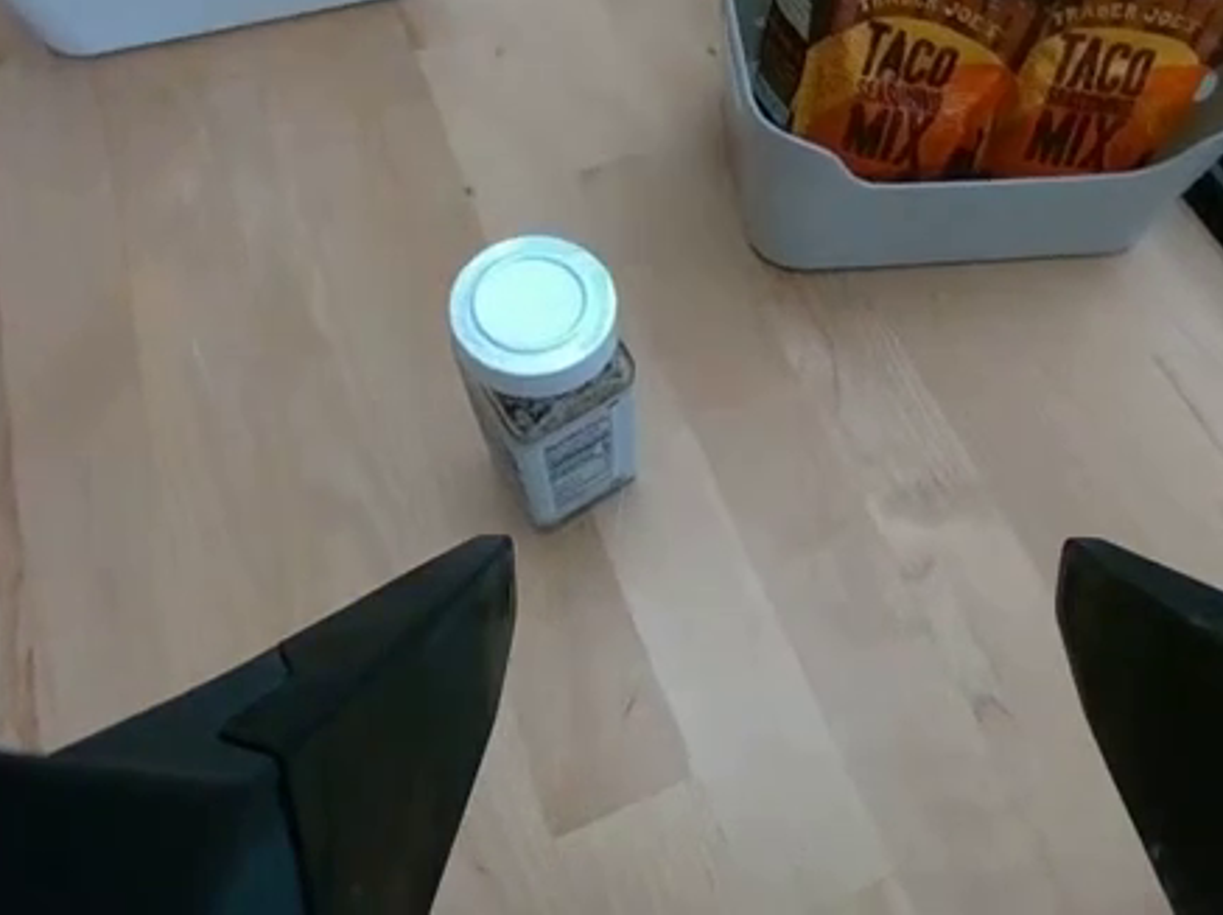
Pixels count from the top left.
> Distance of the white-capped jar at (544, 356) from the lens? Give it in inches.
about 9.2in
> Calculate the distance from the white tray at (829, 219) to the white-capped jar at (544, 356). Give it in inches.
about 6.0in
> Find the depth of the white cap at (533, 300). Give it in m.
about 0.239m
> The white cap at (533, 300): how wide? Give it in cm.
about 4.3cm
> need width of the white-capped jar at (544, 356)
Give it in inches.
about 1.8in
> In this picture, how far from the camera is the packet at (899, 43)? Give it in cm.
about 32.2cm
